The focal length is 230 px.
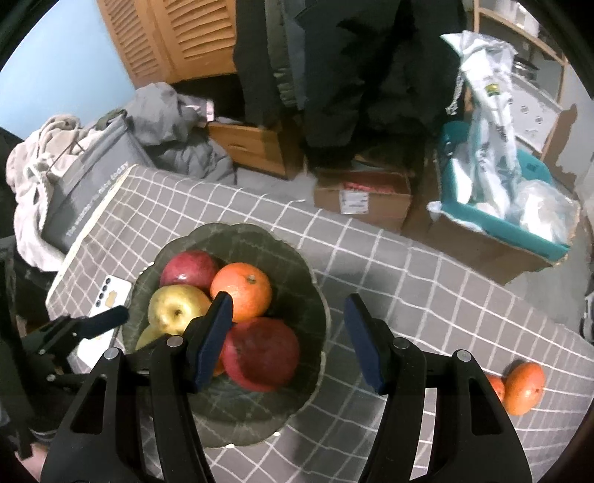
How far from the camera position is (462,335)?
0.586 feet

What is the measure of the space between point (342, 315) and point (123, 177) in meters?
0.517

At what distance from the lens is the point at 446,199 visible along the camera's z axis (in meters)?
0.321

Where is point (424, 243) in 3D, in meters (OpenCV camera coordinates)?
(0.285, 0.006, 0.415)

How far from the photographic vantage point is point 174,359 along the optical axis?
6.3cm

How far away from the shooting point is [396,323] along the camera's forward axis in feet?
0.637

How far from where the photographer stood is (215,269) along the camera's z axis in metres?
0.234

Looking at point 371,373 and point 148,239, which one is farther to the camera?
point 148,239

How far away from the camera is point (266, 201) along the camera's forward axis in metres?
0.302

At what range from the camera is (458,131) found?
1.169 feet

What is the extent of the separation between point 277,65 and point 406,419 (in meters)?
0.515

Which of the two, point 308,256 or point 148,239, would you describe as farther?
point 148,239

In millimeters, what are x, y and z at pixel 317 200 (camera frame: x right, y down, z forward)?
(81, -110, 616)

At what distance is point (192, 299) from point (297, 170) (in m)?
0.719

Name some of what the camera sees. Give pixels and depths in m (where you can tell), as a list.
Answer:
- cardboard box (362,196): 0.562 m
- dark glass bowl (304,282)
- white phone (111,293): 0.282 m

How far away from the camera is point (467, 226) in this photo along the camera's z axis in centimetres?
29.6

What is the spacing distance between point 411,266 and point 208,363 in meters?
0.220
